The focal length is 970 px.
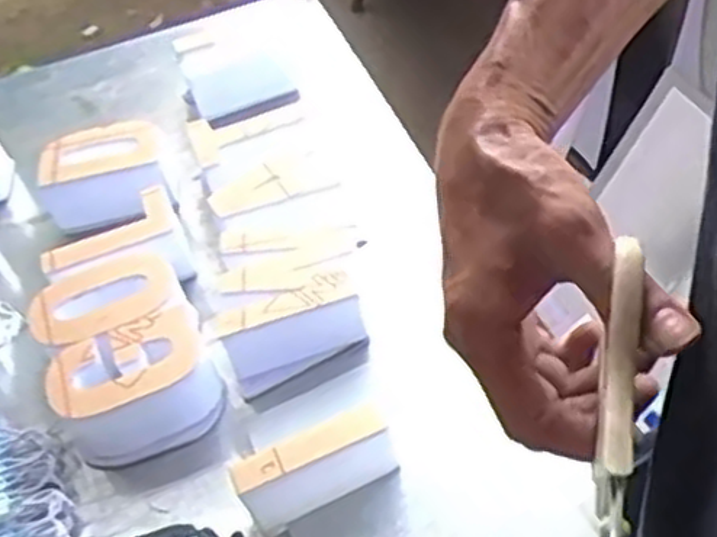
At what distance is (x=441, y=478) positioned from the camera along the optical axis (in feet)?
1.763

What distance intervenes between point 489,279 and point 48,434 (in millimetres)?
341

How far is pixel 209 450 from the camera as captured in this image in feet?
1.901

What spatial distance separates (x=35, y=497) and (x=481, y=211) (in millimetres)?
336

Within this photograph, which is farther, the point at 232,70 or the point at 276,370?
the point at 232,70

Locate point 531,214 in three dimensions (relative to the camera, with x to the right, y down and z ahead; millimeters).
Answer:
(64, -20, 352)

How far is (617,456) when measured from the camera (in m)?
0.311

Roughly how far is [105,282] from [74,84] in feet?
0.958

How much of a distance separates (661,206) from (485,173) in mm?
1001

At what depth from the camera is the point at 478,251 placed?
35.8cm

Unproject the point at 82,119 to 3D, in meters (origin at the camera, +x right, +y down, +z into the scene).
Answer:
(-0.225, -0.124, 0.842)

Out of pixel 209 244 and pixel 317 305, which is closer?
pixel 317 305

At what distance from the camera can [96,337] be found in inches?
23.13

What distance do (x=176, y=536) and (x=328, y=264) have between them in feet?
0.572

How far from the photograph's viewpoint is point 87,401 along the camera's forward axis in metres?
0.562

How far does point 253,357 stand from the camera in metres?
0.588

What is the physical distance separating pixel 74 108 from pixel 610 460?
647 millimetres

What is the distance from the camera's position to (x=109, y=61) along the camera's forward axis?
2.856 ft

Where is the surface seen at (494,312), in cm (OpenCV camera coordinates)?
(5.0, 1.6, 35.6)

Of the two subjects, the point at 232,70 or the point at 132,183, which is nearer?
the point at 132,183

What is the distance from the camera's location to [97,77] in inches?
33.76

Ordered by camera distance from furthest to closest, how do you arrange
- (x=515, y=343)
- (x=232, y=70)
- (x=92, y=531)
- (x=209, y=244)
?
(x=232, y=70)
(x=209, y=244)
(x=92, y=531)
(x=515, y=343)

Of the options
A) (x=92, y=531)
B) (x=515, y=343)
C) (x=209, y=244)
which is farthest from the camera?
(x=209, y=244)
